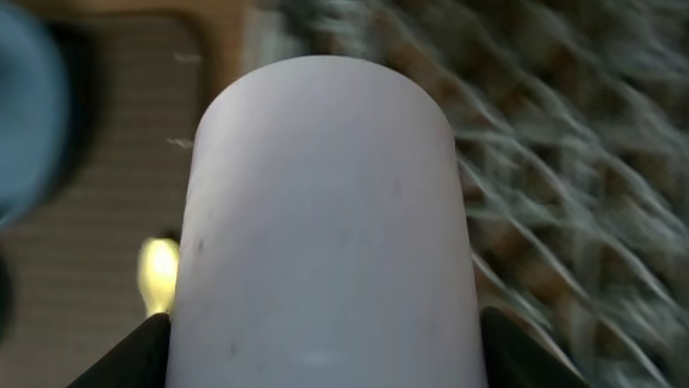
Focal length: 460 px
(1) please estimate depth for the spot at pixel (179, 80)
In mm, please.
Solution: Roughly 377 mm from the viewpoint.
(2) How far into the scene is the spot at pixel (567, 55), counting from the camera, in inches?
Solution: Close to 12.7 in.
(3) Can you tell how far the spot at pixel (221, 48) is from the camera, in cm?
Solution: Roughly 37.4 cm.
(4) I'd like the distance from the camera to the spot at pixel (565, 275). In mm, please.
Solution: Roughly 316 mm from the viewpoint.
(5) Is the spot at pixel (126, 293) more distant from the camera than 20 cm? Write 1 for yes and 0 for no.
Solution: 1
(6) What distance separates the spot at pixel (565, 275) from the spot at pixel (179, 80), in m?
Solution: They're about 0.331 m apart.
